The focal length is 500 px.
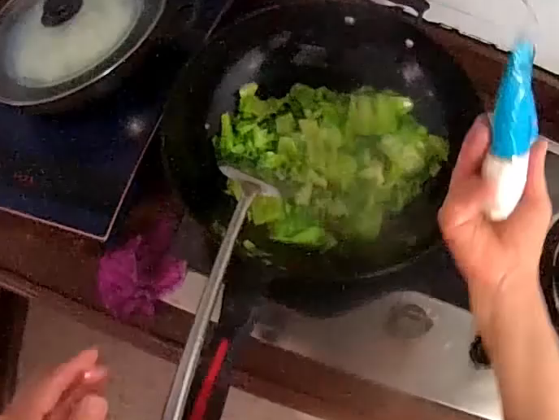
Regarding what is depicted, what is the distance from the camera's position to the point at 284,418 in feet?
4.541

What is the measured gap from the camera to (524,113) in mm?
305

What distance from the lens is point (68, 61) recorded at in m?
0.564

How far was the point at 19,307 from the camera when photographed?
3.997 ft

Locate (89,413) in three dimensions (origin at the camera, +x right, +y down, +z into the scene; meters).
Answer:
(-0.123, 0.118, 0.277)

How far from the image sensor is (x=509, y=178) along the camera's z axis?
0.316 metres

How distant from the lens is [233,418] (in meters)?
1.354

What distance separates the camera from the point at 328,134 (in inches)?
22.77

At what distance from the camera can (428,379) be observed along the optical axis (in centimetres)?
54.5

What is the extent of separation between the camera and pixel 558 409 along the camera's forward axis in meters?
0.306

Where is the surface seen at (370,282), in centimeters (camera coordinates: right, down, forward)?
(10.3, 8.1, 55.4)

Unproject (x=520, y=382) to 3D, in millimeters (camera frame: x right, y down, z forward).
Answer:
(174, 122, 317)
